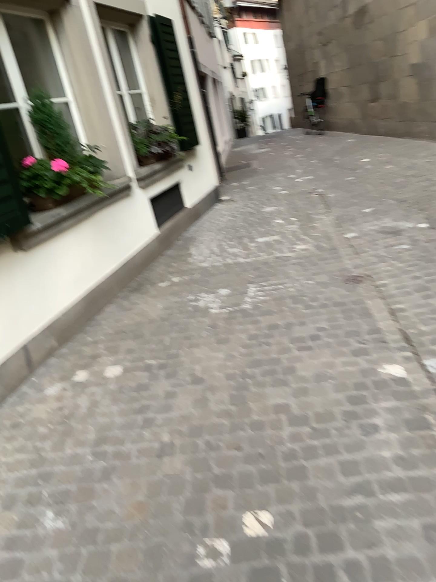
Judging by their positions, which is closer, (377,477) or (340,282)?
(377,477)

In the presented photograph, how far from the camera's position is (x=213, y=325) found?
10.8ft

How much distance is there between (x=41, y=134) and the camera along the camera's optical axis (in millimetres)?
3604

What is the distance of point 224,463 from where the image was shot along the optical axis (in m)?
2.03

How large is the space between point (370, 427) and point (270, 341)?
97 cm

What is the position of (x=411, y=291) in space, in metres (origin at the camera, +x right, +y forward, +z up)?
(1.30, 3.28, -0.01)

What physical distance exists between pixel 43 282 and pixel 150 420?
1429mm

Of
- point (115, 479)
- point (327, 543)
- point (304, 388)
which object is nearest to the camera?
point (327, 543)

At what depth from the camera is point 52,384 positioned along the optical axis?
9.56ft

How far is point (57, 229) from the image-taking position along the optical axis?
349cm

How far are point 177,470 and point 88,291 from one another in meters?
2.09

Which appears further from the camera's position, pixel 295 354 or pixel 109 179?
pixel 109 179

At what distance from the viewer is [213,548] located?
166cm

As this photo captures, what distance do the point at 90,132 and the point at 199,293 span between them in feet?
6.09

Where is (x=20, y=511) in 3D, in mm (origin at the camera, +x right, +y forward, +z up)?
(-812, 1975, -908)

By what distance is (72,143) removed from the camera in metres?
3.66

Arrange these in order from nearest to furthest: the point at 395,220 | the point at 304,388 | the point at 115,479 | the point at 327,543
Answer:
the point at 327,543
the point at 115,479
the point at 304,388
the point at 395,220

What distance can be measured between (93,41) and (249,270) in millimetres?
2400

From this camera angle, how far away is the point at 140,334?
3.36m

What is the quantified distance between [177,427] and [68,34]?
353 cm

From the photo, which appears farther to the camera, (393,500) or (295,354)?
(295,354)

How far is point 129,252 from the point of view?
452 centimetres

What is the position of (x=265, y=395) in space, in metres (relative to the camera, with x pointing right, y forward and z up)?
(0.24, 2.45, -0.54)
